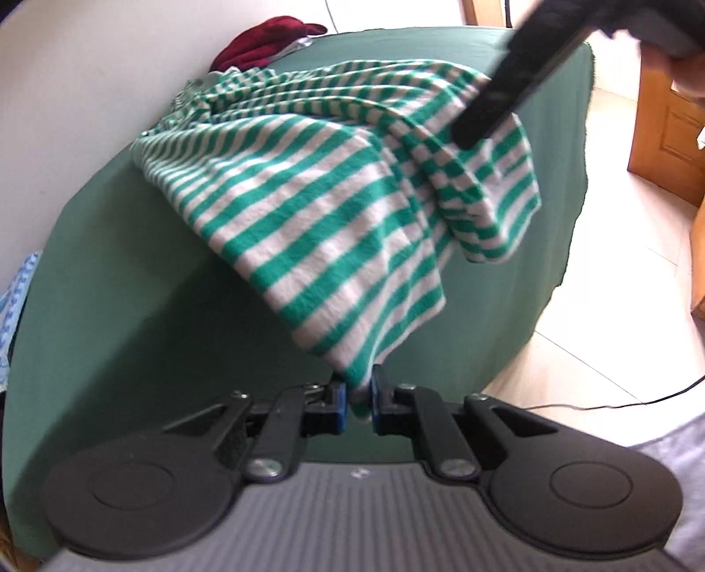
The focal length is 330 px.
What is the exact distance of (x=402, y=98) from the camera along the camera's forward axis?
179 millimetres

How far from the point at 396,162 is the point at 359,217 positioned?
4.8 centimetres

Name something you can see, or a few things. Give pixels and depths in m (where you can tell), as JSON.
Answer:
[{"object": "wooden cabinet", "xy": [669, 131]}, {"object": "floor cable", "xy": [652, 402]}, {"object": "green-and-white striped garment", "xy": [317, 219], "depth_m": 0.133}]

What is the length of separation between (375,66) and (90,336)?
0.972 feet

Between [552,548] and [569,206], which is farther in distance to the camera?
[569,206]

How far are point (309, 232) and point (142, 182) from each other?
304 millimetres

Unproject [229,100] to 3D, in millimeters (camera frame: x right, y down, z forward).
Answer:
(-157, -237, 323)

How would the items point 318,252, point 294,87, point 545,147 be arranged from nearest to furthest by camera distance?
point 318,252 < point 294,87 < point 545,147

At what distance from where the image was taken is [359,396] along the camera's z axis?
0.123 metres

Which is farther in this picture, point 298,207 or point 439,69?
point 439,69

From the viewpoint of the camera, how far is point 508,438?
2.69 inches

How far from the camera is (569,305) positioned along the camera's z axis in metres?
0.905

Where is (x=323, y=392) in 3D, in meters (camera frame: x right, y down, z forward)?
(-0.012, 0.032, 0.107)

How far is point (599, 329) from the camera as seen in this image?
2.716 feet

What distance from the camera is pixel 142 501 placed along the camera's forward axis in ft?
0.139

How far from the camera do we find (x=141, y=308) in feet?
0.487

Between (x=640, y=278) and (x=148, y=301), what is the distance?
1339mm

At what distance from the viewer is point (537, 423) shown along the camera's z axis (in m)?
0.077
